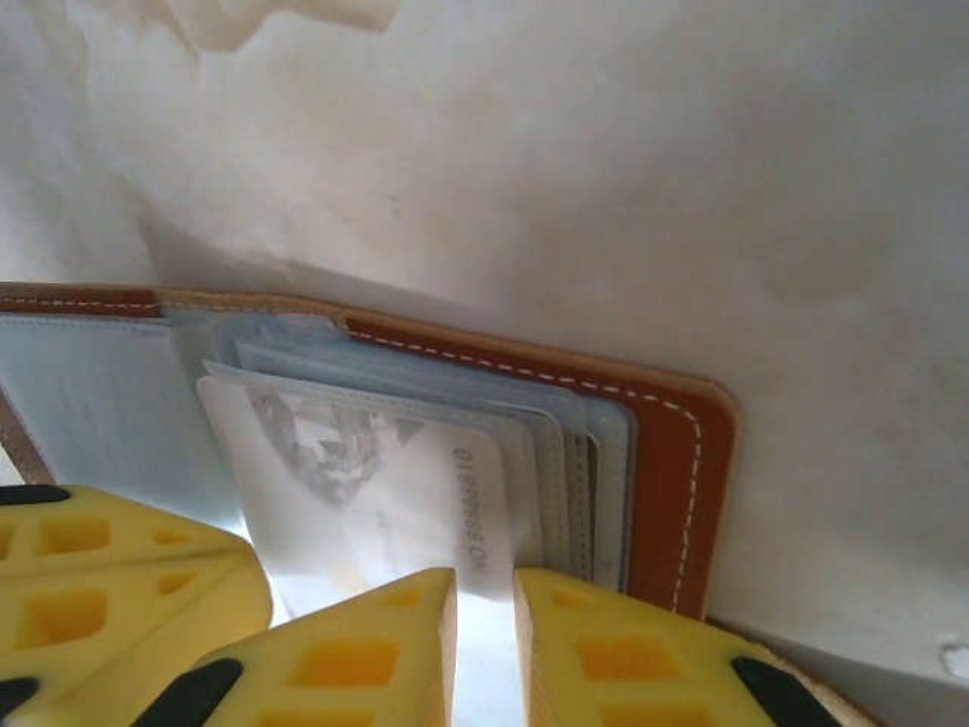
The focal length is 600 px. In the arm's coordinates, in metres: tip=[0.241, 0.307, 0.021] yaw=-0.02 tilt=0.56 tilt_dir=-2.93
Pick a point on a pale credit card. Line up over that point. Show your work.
Pale credit card: at (379, 485)
Where the gripper would land: (491, 591)
Gap right in the picture ~ -0.018 m
Gap up in the picture ~ 0.016 m
Picture right, in the arm's axes = (cos(yaw), sin(yaw)) = (cos(-0.02), sin(-0.02)) = (1.000, -0.020)
Picture up, in the arm's axes = (-sin(yaw), cos(yaw)) = (0.020, 1.000)
Move = gap right * picture right + gap up * picture up = -0.018 * (1.000, -0.020) + 0.016 * (0.020, 1.000) = (-0.018, 0.016) m
Target = tip + move = (0.241, 0.307) + (-0.018, 0.016) = (0.223, 0.323) m
Length of the move = sqrt((-0.018)**2 + 0.016**2) = 0.024 m
Already lined up (within 0.02 m)? 0.024 >= 0.02, so no
